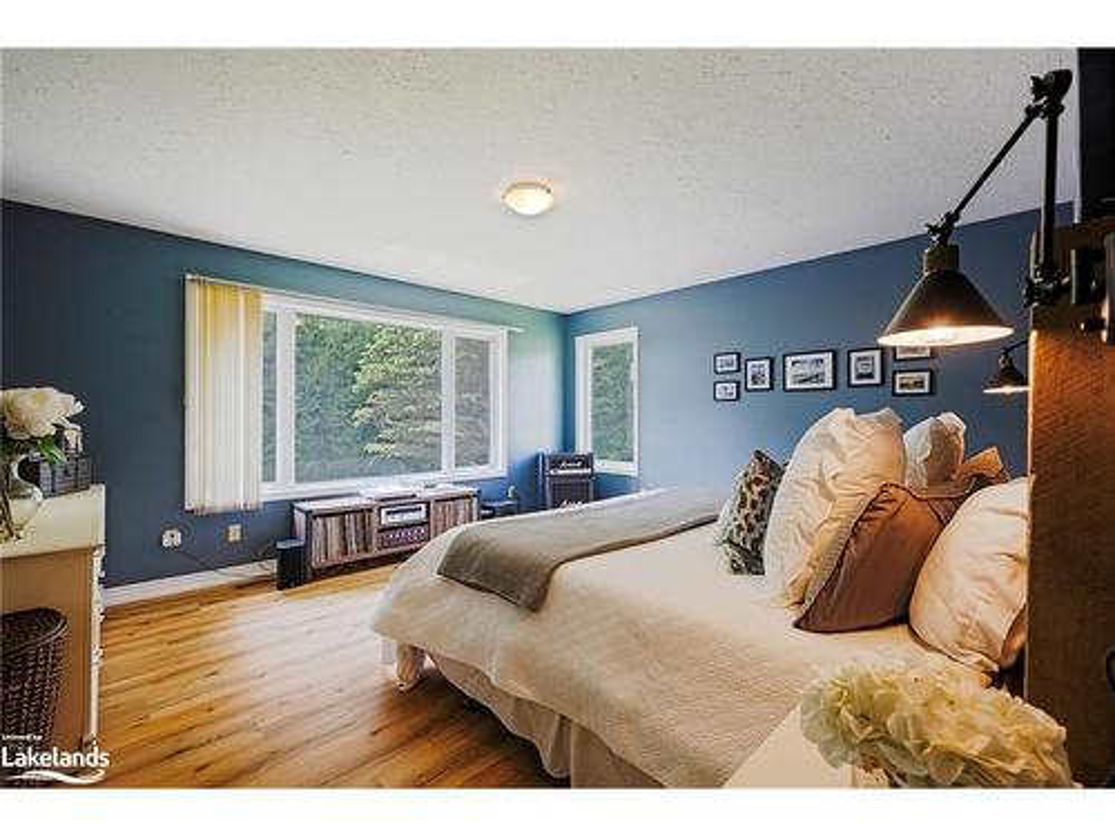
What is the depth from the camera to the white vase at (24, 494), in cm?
156.2
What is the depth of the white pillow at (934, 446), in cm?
149.7
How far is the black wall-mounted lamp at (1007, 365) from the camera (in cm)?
207.7
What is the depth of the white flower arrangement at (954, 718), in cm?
52.4
